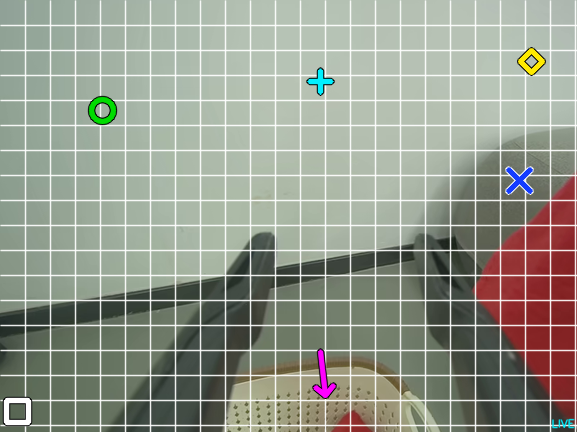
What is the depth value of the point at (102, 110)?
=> 460mm
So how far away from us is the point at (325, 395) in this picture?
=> 421mm
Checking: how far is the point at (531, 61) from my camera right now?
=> 539mm
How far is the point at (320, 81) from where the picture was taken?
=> 495mm
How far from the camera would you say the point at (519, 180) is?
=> 492mm
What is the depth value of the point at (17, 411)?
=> 504mm
